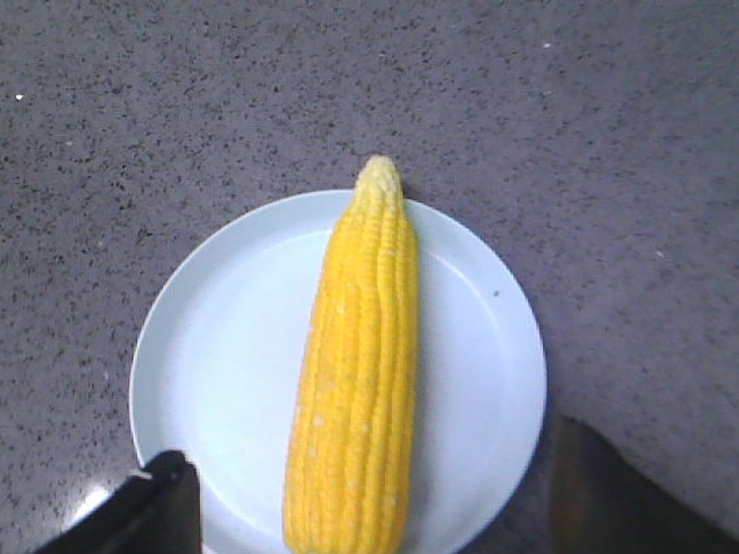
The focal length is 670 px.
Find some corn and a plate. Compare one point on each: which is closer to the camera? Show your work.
Corn: at (350, 445), depth ≈ 26.0 cm
Plate: at (221, 343), depth ≈ 32.4 cm
Depths: 26.0 < 32.4
Closer: corn
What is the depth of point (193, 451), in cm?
30.7
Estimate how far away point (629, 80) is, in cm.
36.4
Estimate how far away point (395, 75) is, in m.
0.375
